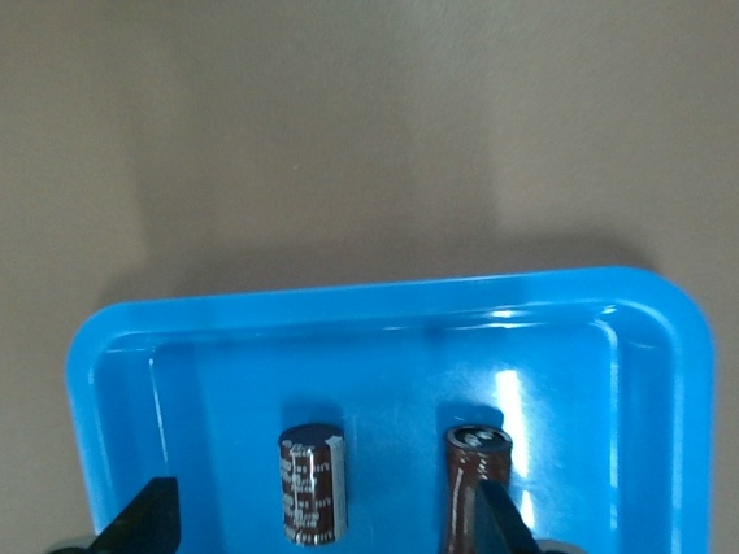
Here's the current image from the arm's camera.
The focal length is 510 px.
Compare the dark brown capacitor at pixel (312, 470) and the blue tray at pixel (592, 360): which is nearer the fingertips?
Between the blue tray and the dark brown capacitor at pixel (312, 470), the end-of-arm tool is nearest to the dark brown capacitor.
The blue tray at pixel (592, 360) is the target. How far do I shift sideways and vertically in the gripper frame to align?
The alignment correction needed for the blue tray at pixel (592, 360) in gripper coordinates is 11.1 cm to the right and 3.9 cm up.
